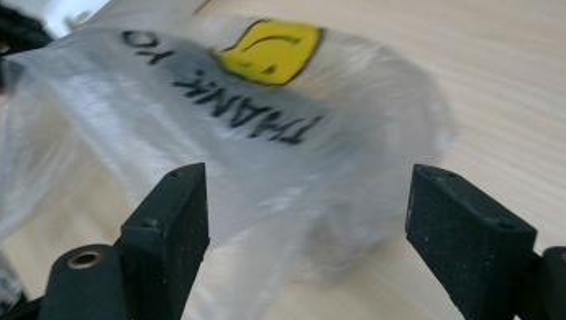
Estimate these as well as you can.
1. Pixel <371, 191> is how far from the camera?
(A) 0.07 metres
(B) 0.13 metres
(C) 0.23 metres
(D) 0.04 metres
C
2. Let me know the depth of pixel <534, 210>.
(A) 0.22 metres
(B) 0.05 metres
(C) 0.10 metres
A
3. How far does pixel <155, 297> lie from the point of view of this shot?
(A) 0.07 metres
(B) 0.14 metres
A
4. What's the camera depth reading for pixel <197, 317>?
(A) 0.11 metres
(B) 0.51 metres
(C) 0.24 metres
C
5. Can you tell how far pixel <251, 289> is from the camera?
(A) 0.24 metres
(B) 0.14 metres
A
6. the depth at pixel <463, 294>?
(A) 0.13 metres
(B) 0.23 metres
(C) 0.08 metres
C
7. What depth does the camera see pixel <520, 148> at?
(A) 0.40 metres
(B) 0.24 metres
B
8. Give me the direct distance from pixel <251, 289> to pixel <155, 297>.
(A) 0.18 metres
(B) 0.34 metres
A
